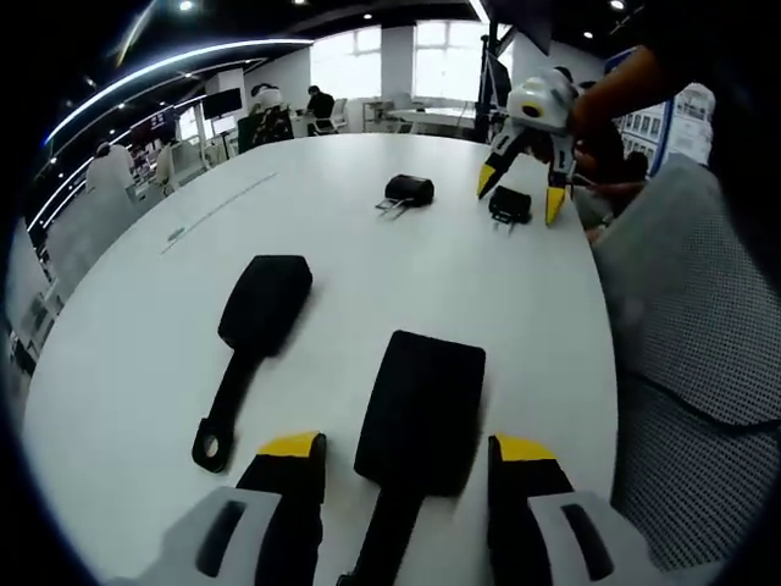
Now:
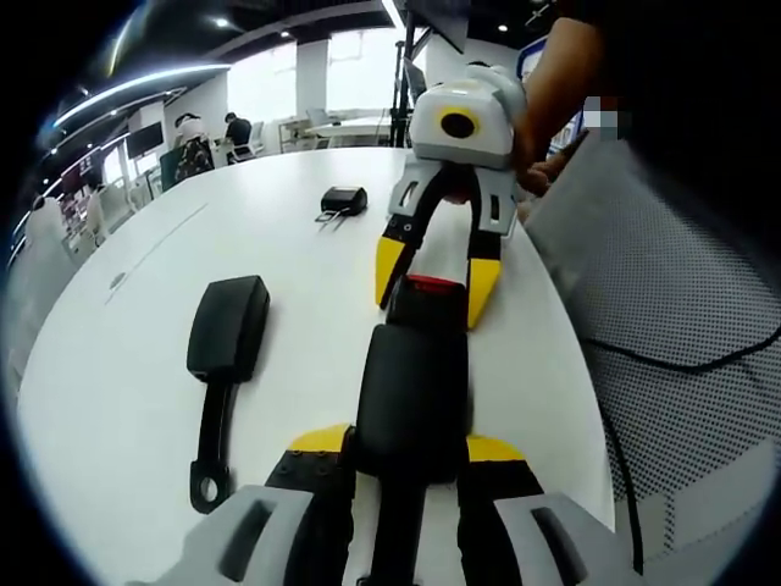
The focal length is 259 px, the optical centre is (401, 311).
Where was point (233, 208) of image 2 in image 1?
[301, 181]
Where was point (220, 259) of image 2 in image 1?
[277, 230]
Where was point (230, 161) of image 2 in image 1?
[310, 132]
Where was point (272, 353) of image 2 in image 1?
[304, 332]
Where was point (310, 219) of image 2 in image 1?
[372, 204]
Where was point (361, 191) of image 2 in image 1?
[428, 182]
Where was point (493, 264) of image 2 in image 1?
moved
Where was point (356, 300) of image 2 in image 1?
[402, 292]
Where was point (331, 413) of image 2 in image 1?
[343, 404]
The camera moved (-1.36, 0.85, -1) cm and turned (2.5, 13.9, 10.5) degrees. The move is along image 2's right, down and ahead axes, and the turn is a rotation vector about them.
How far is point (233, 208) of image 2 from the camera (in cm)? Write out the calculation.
Match in image 1: (301, 181)
Lens distortion: too large to triangulate
Estimated depth ≈ 33.3 cm
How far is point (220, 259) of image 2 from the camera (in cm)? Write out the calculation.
Match in image 1: (277, 230)
Lens distortion: too large to triangulate
Estimated depth ≈ 22.8 cm
